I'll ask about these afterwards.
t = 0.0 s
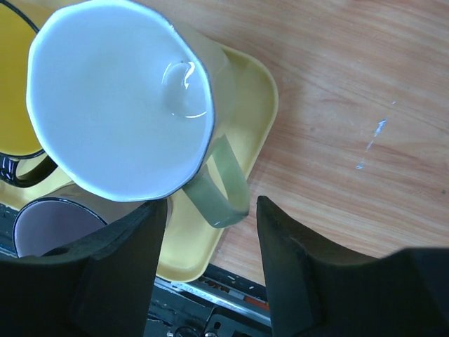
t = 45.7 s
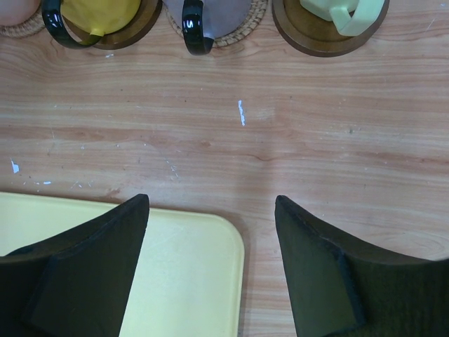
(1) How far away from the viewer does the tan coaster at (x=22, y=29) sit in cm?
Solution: approximately 29.8 centimeters
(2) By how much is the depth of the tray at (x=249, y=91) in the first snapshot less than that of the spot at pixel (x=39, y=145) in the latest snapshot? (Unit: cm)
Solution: 9.0 centimeters
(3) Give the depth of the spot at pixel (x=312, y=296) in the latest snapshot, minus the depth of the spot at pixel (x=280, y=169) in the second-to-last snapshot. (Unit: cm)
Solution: -13.4 centimeters
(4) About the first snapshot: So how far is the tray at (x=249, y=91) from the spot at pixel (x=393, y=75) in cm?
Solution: approximately 9.9 centimeters
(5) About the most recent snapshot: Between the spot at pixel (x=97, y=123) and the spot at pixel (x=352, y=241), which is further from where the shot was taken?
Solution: the spot at pixel (x=97, y=123)
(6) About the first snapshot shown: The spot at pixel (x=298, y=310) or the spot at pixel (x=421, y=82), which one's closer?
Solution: the spot at pixel (x=298, y=310)
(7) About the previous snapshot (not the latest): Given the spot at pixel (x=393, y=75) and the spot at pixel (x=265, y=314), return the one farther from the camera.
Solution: the spot at pixel (x=265, y=314)
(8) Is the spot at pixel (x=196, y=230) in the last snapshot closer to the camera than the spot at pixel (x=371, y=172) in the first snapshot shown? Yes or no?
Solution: no
